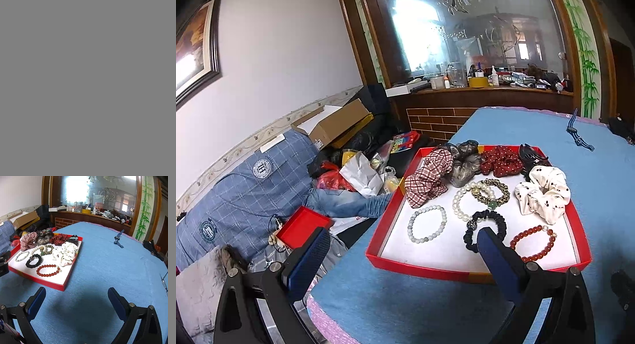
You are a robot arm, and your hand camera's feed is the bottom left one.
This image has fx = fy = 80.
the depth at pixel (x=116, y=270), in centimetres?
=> approx. 26.6 cm
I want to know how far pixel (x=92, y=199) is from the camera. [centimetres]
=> approx. 86.1 cm
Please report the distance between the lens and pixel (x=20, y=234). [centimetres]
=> approx. 74.3 cm
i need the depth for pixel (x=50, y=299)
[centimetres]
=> approx. 15.7 cm
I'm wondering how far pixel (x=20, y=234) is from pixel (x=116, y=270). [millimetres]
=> approx. 1098 mm
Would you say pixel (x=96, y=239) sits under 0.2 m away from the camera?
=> no
